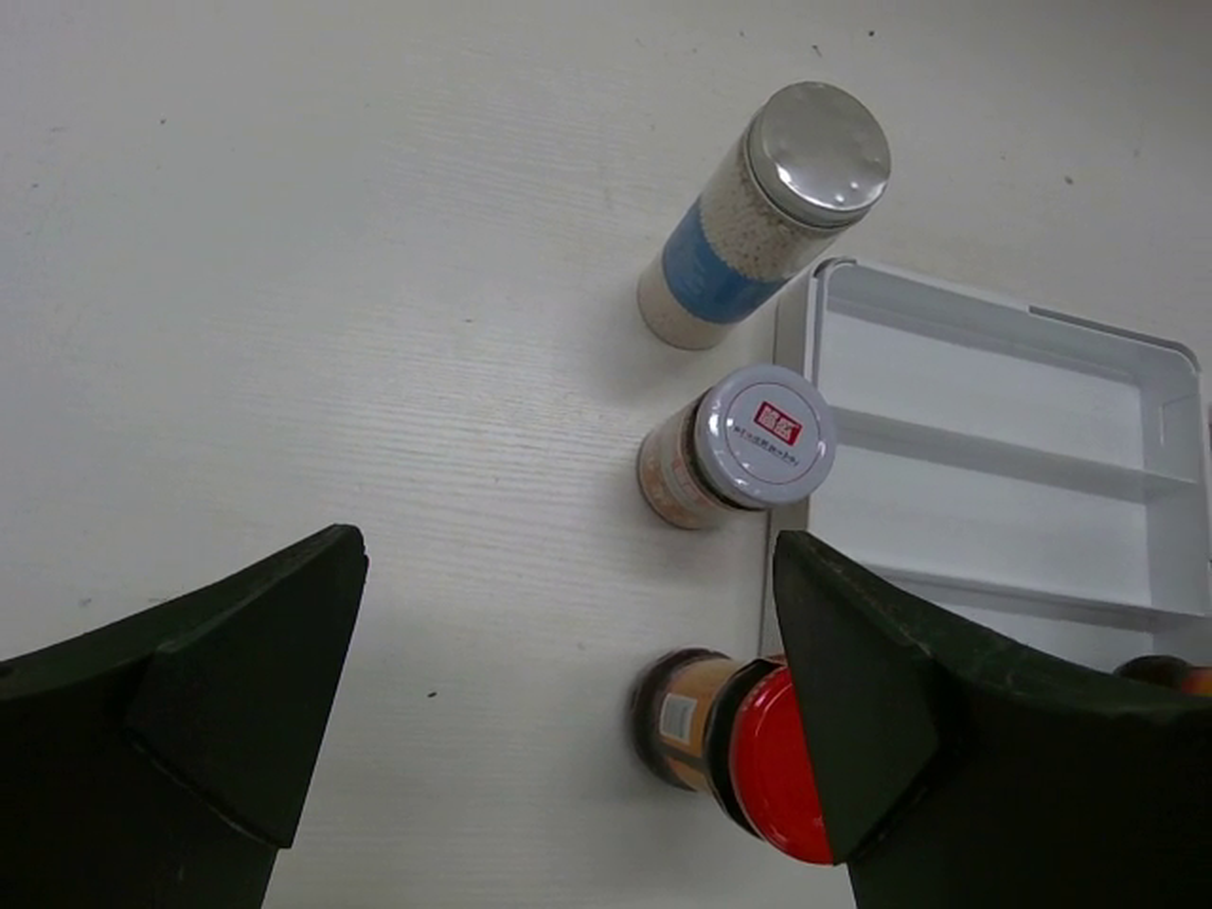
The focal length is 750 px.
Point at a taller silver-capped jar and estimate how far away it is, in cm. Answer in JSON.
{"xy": [805, 171], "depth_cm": 27.9}
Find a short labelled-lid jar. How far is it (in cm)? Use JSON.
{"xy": [750, 445], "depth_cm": 31.0}
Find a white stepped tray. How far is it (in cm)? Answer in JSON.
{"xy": [1019, 474], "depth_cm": 45.0}
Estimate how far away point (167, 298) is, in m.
0.357
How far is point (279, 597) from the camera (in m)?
0.112
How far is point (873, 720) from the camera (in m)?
0.096
